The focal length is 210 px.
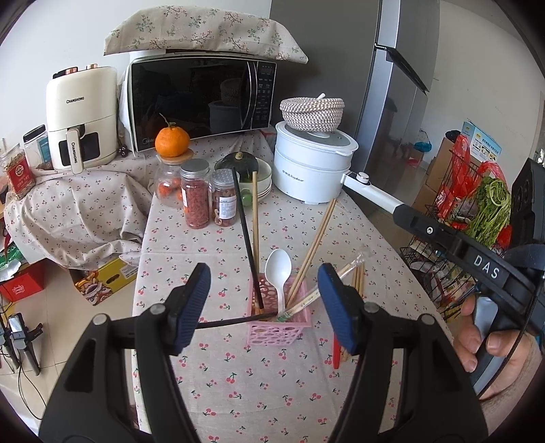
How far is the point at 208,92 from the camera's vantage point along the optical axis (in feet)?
1.605

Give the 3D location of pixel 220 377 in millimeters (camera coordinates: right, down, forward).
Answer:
(-60, 229, 225)

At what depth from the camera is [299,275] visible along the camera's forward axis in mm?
262

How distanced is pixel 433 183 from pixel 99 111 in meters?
1.441

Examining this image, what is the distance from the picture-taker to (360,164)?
645mm

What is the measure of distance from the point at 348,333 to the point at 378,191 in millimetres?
494

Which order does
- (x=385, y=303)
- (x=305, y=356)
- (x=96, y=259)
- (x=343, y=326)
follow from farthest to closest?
1. (x=96, y=259)
2. (x=385, y=303)
3. (x=305, y=356)
4. (x=343, y=326)

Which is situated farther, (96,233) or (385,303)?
(96,233)

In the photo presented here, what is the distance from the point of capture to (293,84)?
2.404 ft

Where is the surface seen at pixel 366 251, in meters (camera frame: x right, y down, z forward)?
(0.245, 0.089, 0.452)

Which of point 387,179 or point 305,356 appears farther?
point 387,179

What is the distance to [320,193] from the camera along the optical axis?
1.775 ft

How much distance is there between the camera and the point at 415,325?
6.4 centimetres

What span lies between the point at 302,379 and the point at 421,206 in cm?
113.2

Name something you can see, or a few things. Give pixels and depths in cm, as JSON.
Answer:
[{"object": "cherry-print table", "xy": [238, 371], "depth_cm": 23.5}, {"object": "pink utensil basket", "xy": [278, 331], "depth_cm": 23.3}]

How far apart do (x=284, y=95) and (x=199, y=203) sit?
2.136ft

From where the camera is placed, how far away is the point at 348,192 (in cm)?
71.1

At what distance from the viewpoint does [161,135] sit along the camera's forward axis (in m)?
0.399
